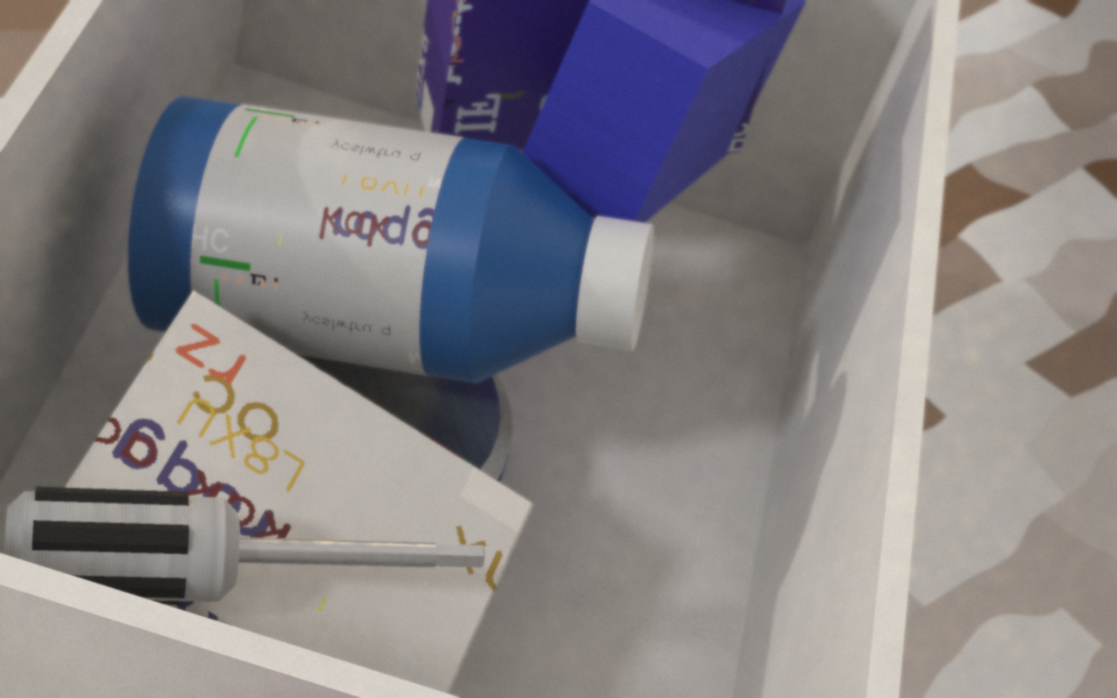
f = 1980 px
estimated depth of the box at 311,485 ... 42.2 centimetres.
estimated depth of the spot at 807,462 ... 49.1 centimetres.
estimated depth of the block at 652,99 ... 46.2 centimetres.
estimated depth of the screwdriver at 179,543 ... 37.7 centimetres.
estimated depth of the bottle at 375,242 ... 44.1 centimetres.
estimated depth of the spot at 341,372 ... 48.9 centimetres.
the spot at 841,166 distance from lens ... 59.8 centimetres.
